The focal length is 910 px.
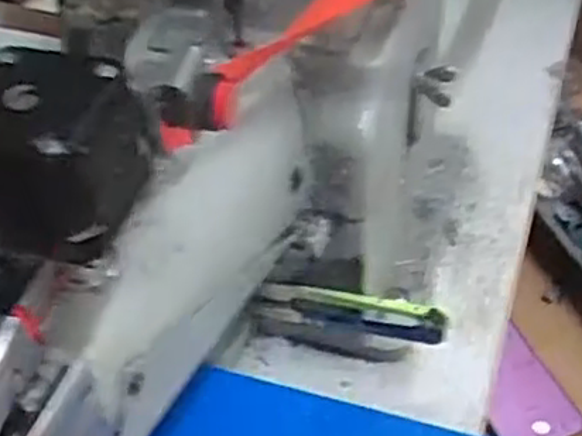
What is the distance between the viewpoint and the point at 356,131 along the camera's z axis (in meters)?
0.418

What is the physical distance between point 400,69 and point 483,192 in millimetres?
166

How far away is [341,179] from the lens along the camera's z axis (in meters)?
0.427

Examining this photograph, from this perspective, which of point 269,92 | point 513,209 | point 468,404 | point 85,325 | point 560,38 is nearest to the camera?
point 85,325

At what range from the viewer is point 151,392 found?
33.9 centimetres

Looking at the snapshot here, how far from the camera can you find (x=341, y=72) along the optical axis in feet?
1.354

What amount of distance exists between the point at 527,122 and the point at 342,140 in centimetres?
27.3

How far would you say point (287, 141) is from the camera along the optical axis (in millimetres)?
411

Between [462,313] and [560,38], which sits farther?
[560,38]

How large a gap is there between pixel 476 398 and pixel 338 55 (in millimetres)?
199

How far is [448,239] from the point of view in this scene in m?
0.564

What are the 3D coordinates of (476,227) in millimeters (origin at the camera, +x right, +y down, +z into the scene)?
(117, 6, 572)

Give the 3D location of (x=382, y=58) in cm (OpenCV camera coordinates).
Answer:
(4.2, -7.3, 41.7)

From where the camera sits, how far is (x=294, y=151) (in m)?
0.413

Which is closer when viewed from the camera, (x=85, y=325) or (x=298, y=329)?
(x=85, y=325)

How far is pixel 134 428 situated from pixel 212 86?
13.5 centimetres

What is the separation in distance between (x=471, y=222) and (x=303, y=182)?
19.1cm

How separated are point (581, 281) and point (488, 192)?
0.308 meters

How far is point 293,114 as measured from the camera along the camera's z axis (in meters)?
0.413

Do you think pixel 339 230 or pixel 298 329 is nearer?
pixel 339 230

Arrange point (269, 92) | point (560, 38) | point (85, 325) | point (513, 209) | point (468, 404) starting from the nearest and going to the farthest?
1. point (85, 325)
2. point (269, 92)
3. point (468, 404)
4. point (513, 209)
5. point (560, 38)

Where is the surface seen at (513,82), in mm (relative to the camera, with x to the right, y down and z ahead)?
(166, -101, 675)

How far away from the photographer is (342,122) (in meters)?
0.417
